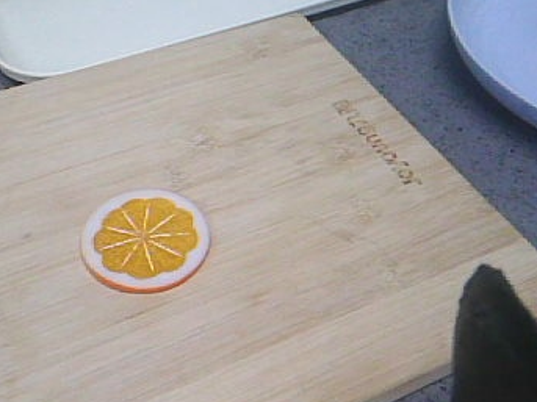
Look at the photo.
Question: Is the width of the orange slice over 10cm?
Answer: no

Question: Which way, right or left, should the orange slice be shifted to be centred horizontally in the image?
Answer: right

